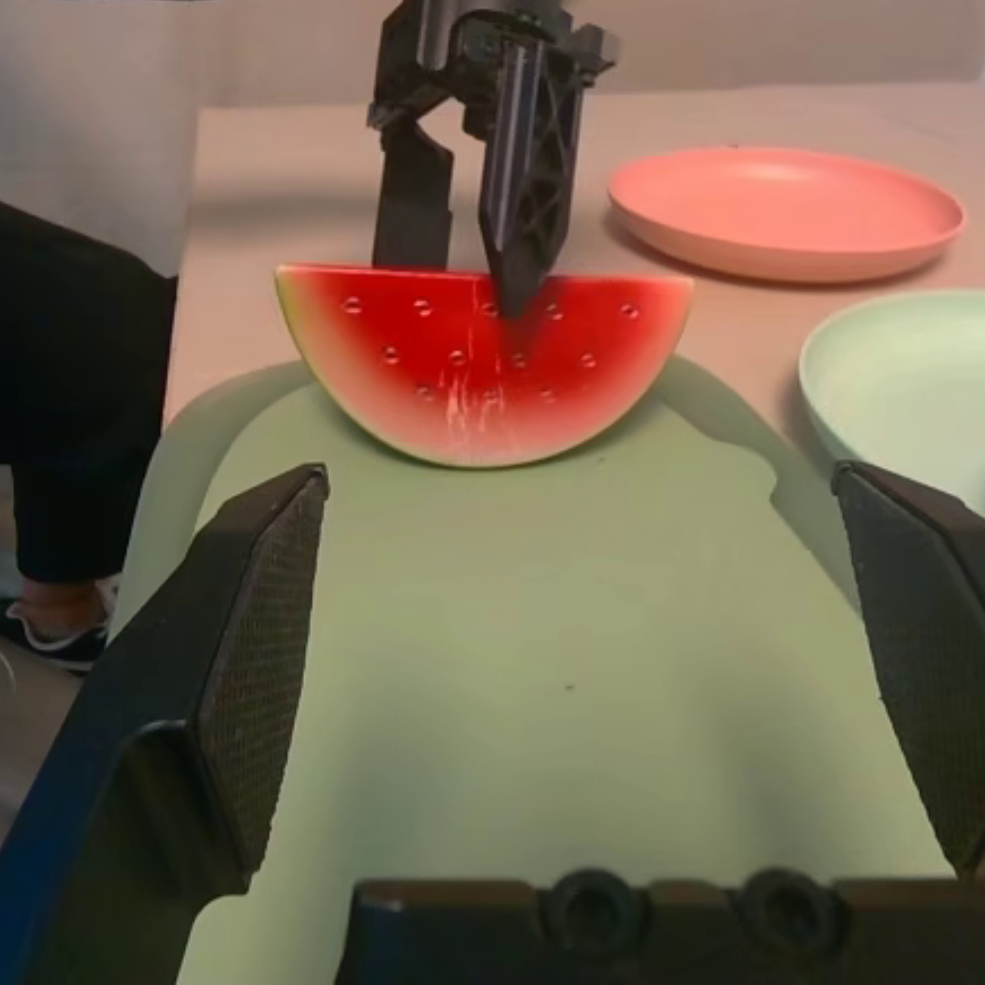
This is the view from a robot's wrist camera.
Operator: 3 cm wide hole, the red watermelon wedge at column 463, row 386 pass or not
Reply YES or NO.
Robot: NO
